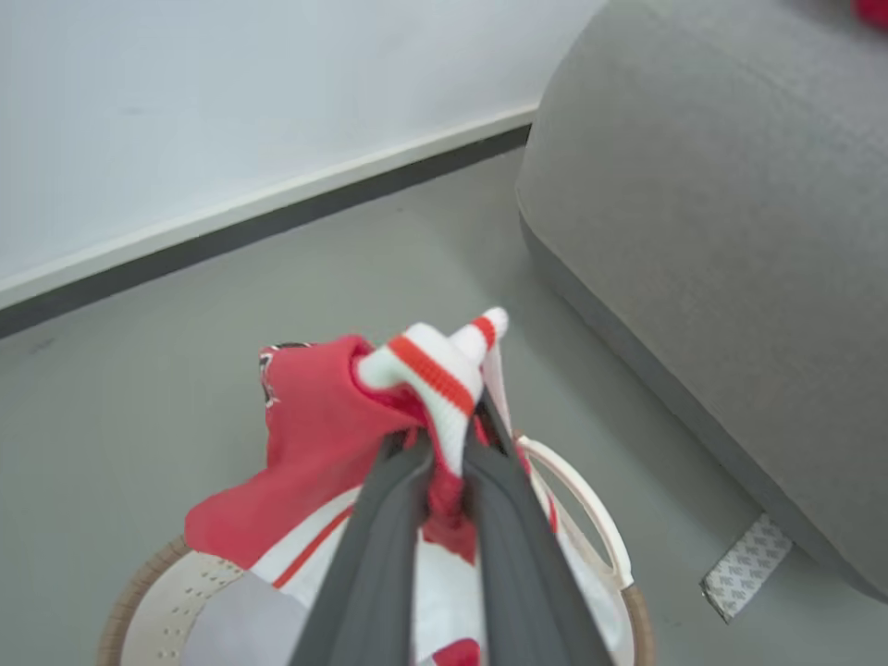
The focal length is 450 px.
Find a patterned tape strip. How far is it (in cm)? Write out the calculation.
Location: (746, 567)
Edges: (728, 552), (762, 583)
Size in pixels = √((762 - 728)² + (583 - 552)²) = 46 px
Real size ≈ 4.4 cm
Depth = focal length · real size / size in pixels = 450 · 4.4 / 46 = 43.0 cm
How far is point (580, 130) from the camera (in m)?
0.396
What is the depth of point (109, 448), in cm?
45.0
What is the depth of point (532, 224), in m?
0.502
